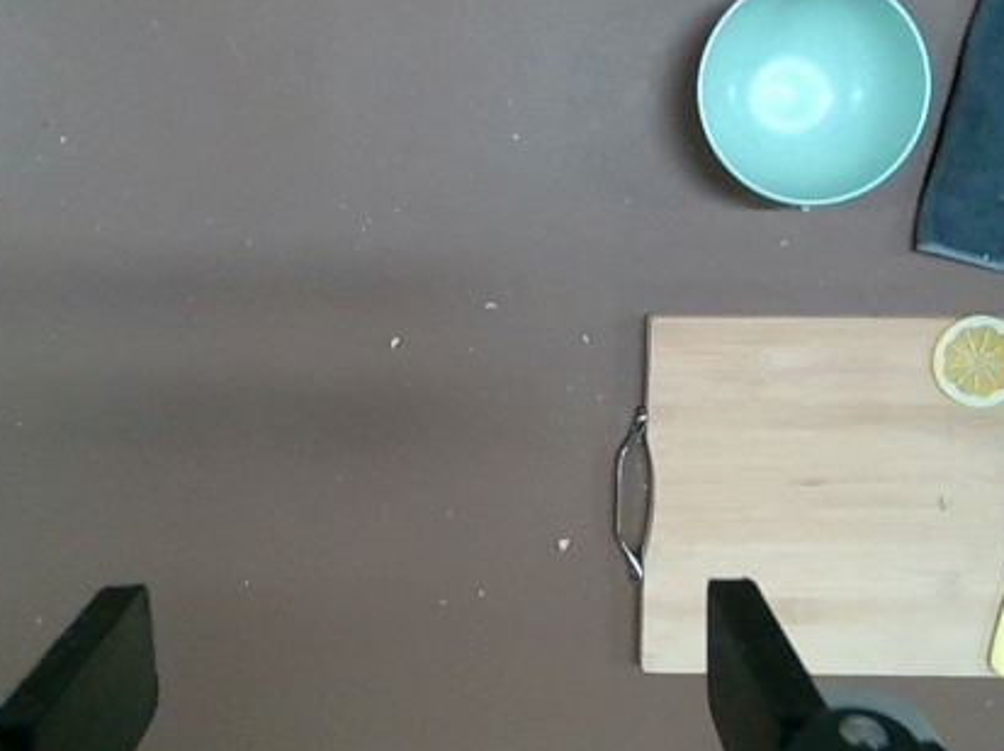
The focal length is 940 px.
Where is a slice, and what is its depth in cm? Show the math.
Position in the image: (978, 358)
Edge pixels: (969, 403), (991, 316)
Size in the image = √((991 − 969)² + (403 − 316)²) = 90 px
Physical size ≈ 5.7 cm
Distance from the camera = focal length × physical size ÷ size in the image = 940 × 5.7 ÷ 90 = 59.5 cm
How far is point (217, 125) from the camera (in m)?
0.595
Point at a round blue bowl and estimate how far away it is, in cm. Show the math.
Position in the image: (815, 69)
Edge pixels: (698, 87), (929, 87)
Size in the image = 929 − 698 = 231 px
Physical size ≈ 13.2 cm
Distance from the camera = focal length × physical size ÷ size in the image = 940 × 13.2 ÷ 231 = 53.7 cm
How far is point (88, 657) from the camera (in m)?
0.125
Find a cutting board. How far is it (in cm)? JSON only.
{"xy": [820, 475], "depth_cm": 59.9}
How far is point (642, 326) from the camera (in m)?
0.603
